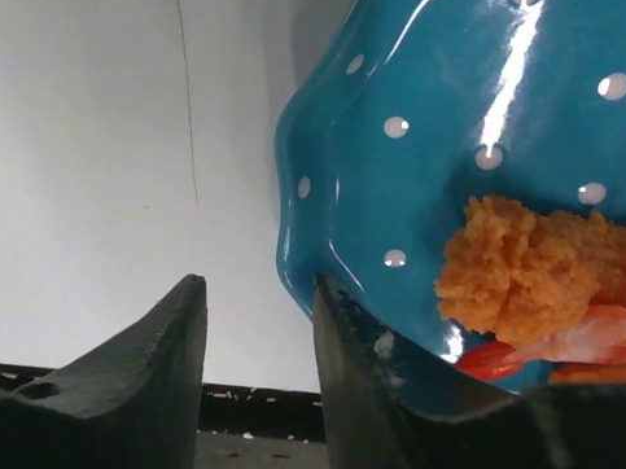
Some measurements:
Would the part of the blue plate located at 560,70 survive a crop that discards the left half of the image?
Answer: yes
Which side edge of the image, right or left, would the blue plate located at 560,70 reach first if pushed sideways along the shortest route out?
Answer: right
